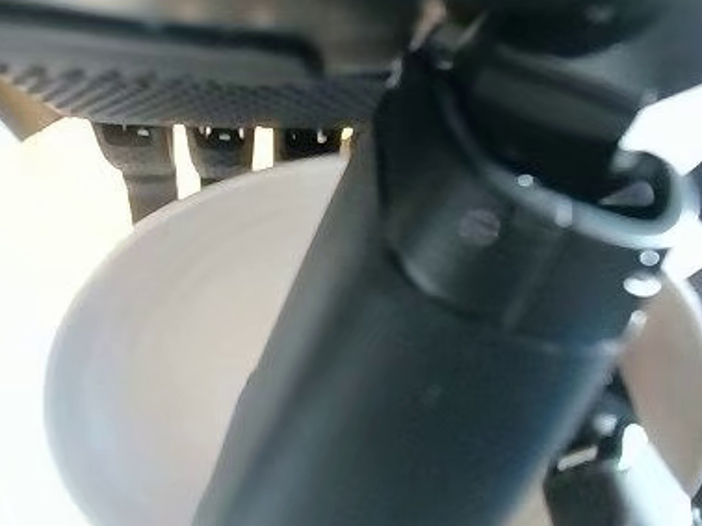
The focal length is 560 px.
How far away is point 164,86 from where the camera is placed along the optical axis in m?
0.067

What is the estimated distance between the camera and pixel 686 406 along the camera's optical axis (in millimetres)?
136

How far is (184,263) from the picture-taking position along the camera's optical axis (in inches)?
4.51

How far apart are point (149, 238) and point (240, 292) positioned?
2.4 centimetres

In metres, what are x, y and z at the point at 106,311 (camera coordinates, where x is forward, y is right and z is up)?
(0.116, -0.052, -0.010)

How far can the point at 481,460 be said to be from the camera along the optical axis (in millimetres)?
61

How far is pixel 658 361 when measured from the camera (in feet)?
0.436

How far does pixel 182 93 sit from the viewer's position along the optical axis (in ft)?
0.228

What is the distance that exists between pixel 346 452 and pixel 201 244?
2.51 inches

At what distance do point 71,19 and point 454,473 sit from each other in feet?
0.193

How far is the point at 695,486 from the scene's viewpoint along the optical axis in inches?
5.46

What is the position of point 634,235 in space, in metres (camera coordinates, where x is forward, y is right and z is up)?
(0.057, 0.026, 0.003)

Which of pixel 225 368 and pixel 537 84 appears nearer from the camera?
pixel 537 84

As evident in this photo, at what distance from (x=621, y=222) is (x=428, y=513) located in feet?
0.122

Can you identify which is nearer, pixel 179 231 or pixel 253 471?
pixel 253 471

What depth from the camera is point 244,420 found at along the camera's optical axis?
0.072 meters

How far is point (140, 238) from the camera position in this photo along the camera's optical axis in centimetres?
10.7

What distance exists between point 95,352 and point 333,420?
0.081 meters

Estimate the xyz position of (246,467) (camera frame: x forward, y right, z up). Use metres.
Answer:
(0.069, -0.013, -0.026)

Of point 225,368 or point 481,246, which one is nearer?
point 481,246

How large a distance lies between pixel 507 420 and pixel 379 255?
22mm
